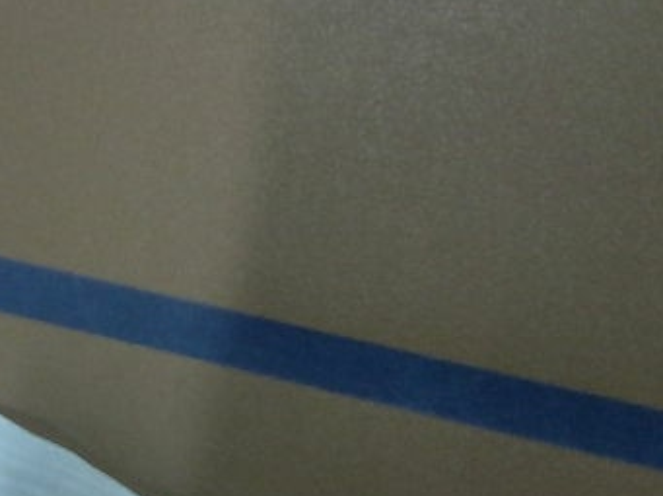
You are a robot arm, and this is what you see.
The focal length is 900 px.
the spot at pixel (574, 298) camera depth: 0.163 m
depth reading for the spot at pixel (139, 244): 0.164 m
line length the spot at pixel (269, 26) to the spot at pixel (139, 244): 0.048 m
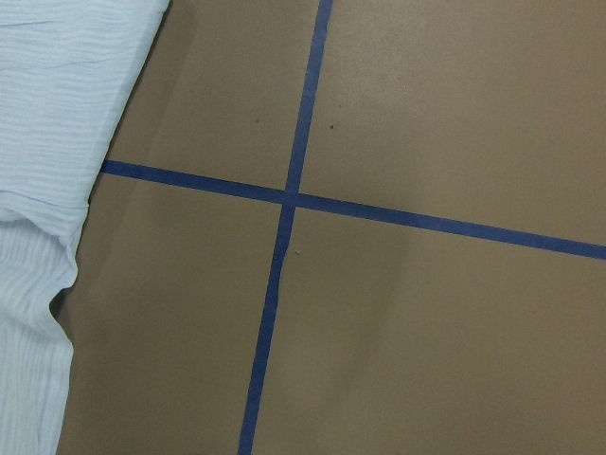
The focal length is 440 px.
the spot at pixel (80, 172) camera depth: 0.295 m
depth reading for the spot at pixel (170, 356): 0.305 m
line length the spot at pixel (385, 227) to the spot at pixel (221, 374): 0.156 m
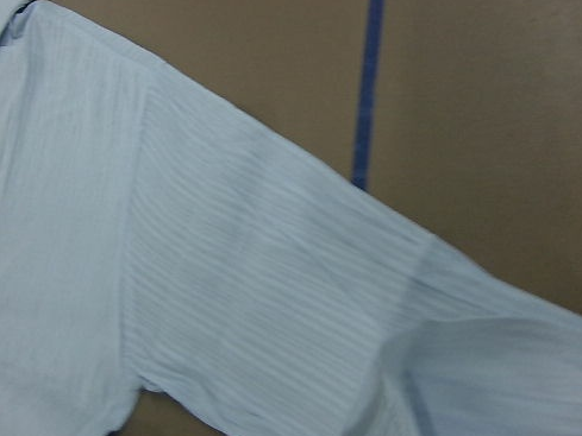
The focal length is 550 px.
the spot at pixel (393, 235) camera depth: 0.300 m
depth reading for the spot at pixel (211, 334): 0.331 m
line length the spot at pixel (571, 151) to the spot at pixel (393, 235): 0.098 m
